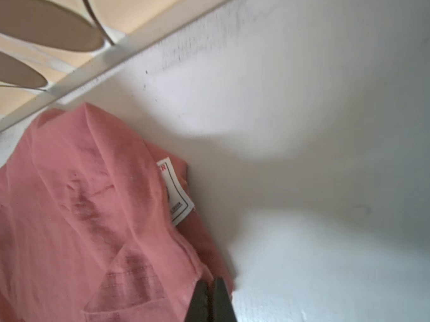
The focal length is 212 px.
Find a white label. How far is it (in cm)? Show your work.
Location: (178, 196)
Opposite edges: (168, 157), (184, 218)
Span in the image = sqrt((184 - 168)^2 + (218 - 157)^2) = 63 px
True span ≈ 3.9 cm
Depth = focal length * true span / span in the image = 212 * 3.9 / 63 = 13.1 cm
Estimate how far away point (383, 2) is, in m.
0.10
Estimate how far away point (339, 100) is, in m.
0.10
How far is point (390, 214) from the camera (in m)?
0.10
